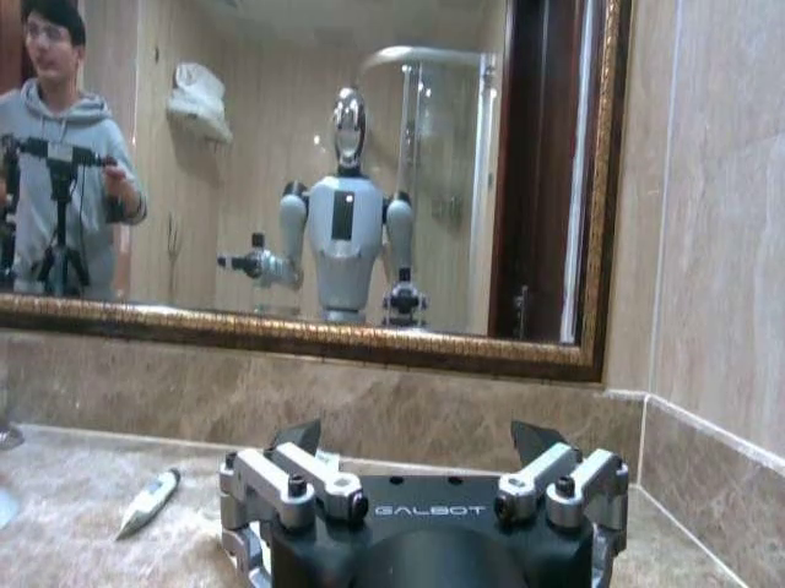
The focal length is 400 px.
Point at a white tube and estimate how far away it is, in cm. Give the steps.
Position in the image: (151, 501)
Endpoints: (118, 534), (179, 472)
Size in the image = sqrt((179 - 118)^2 + (534 - 472)^2) = 87 px
Physical size: about 10.6 cm
Distance = focal length * physical size / size in the image = 400 * 10.6 / 87 = 48.7 cm
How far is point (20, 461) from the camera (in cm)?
59.6
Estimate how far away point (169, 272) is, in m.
2.463
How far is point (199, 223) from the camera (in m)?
2.846
